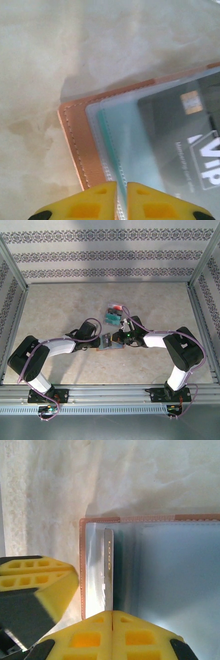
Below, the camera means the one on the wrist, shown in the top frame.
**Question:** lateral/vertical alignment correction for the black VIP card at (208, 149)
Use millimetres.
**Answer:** right: 45mm, up: 14mm

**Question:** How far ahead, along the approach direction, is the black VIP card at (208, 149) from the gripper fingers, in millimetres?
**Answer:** 16mm

